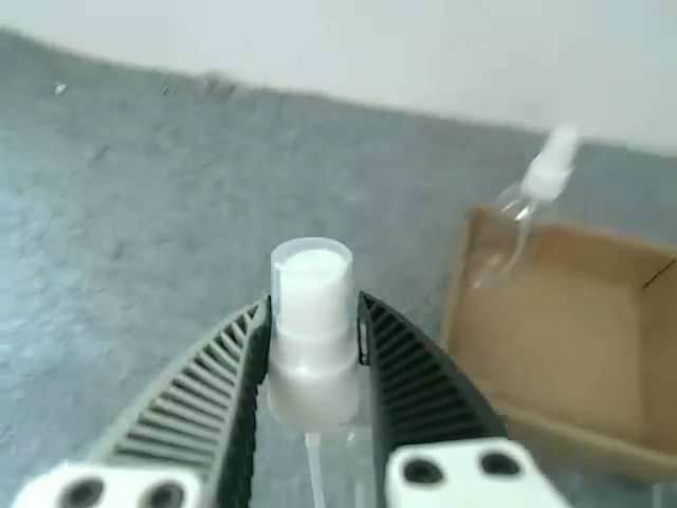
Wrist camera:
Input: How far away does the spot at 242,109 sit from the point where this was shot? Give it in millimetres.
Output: 545 millimetres
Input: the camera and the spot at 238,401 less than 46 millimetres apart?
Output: No
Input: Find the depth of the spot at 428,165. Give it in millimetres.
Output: 505 millimetres
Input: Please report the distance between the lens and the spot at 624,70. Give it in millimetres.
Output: 483 millimetres
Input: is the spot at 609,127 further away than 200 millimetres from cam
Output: Yes
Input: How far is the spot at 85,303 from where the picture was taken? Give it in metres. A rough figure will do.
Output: 0.41 metres
